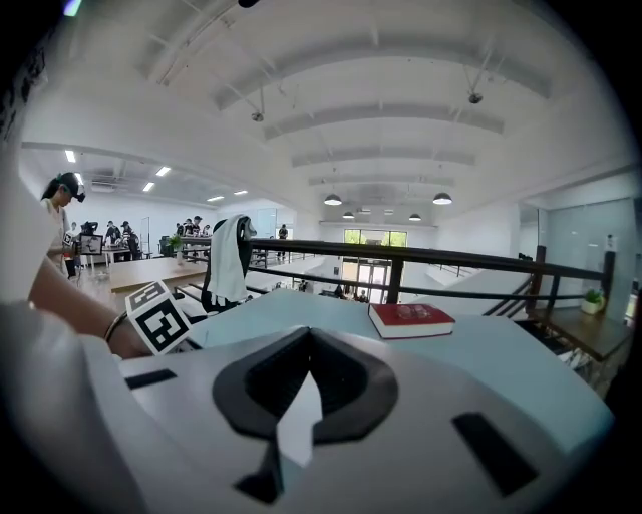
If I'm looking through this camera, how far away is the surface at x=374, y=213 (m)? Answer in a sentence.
In camera coordinates, the surface at x=374, y=213 has a depth of 5.80 m.
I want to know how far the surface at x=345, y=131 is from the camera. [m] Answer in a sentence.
In this image, the depth of the surface at x=345, y=131 is roughly 2.97 m.
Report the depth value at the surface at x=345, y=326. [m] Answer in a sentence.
The scene depth at the surface at x=345, y=326 is 0.47 m.
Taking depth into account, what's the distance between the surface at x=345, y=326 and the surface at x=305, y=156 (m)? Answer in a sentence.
Between the surface at x=345, y=326 and the surface at x=305, y=156, the distance is 4.81 m.
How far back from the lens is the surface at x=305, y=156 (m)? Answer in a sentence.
In camera coordinates, the surface at x=305, y=156 has a depth of 4.04 m.
